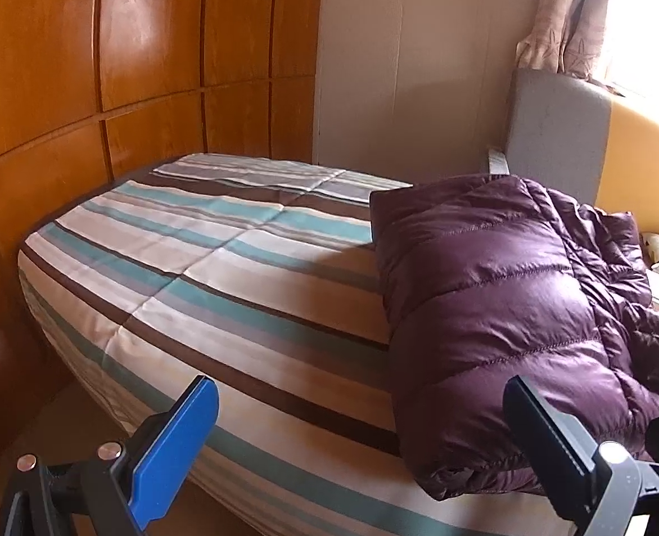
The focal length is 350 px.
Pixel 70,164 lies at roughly 0.654 m from the camera.
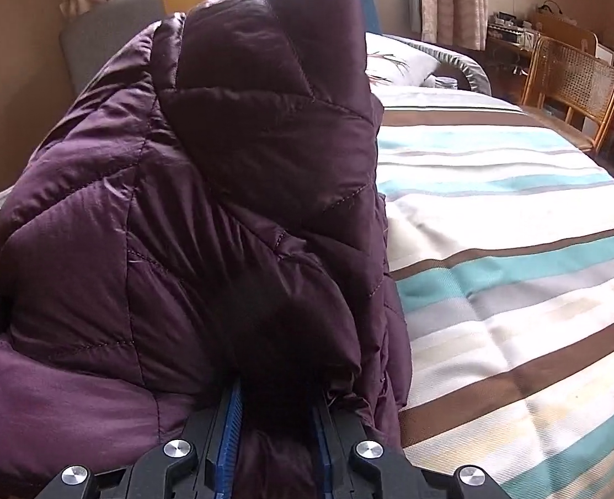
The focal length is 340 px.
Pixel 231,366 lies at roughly 0.106 m from the camera.
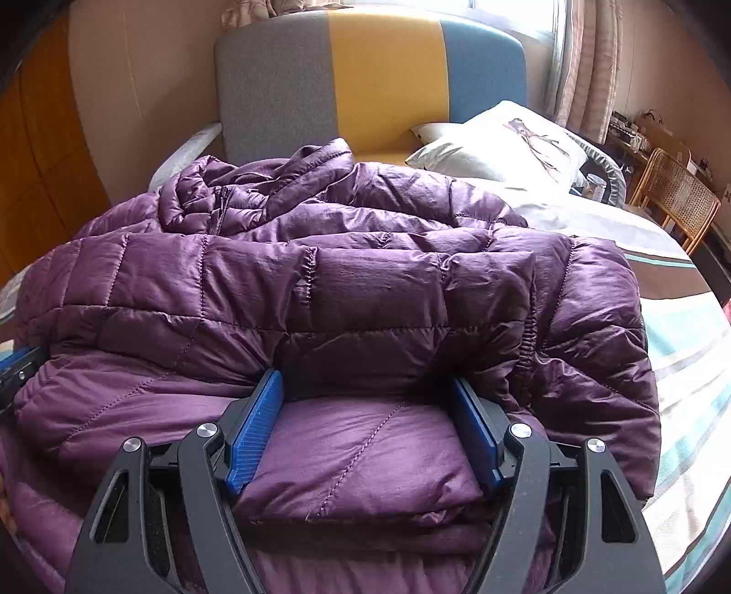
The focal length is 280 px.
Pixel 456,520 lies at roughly 0.065 m from the camera.
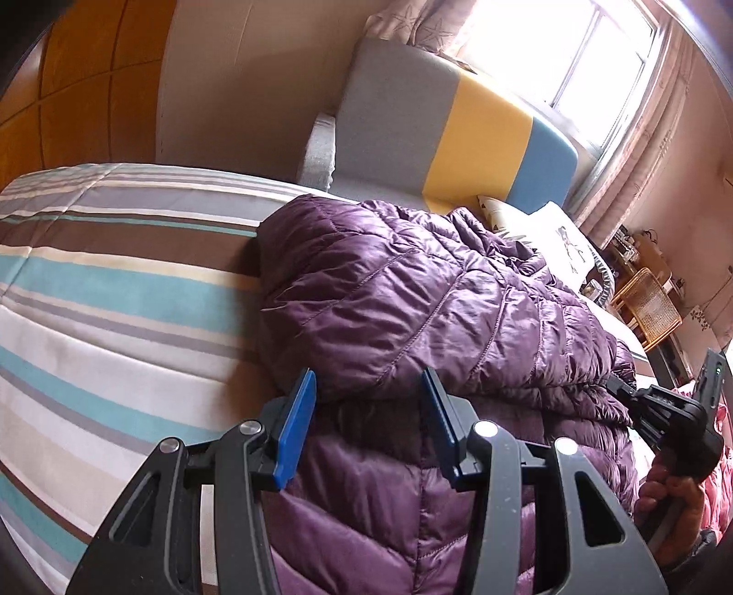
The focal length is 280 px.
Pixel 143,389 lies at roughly 0.129 m from the camera.
